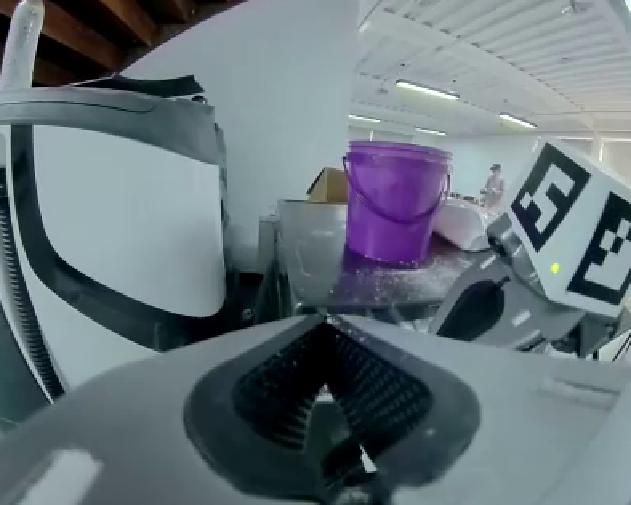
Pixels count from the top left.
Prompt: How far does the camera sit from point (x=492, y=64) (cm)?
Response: Point (x=492, y=64) has a depth from the camera of 200.9 cm.

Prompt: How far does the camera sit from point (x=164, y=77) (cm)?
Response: Point (x=164, y=77) has a depth from the camera of 106.2 cm.

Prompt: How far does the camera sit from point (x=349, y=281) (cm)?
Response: Point (x=349, y=281) has a depth from the camera of 27.9 cm.

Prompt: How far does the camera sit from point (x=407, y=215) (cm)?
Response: Point (x=407, y=215) has a depth from the camera of 31.4 cm.

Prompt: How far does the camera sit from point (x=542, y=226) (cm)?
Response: Point (x=542, y=226) has a depth from the camera of 10.6 cm.

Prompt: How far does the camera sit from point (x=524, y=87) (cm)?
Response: Point (x=524, y=87) has a depth from the camera of 224.6 cm.

